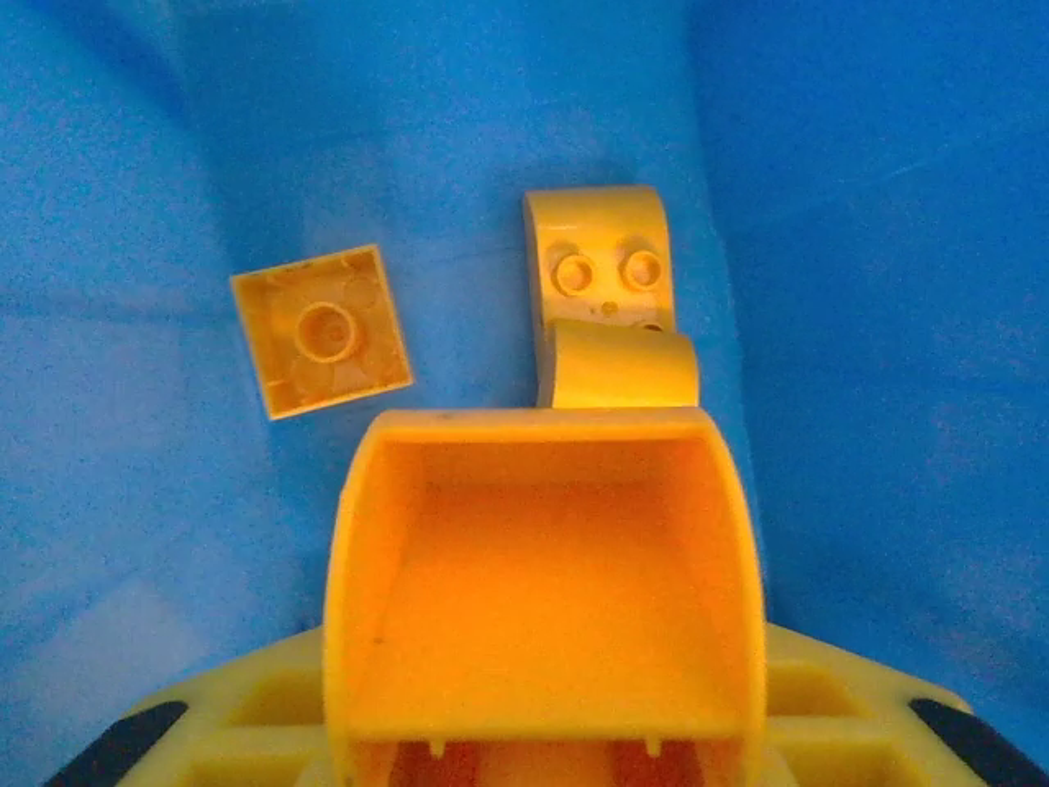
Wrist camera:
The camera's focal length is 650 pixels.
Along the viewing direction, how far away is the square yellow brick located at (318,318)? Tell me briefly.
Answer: Around 141 millimeters.
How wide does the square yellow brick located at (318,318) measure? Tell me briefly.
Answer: Around 32 millimeters across.
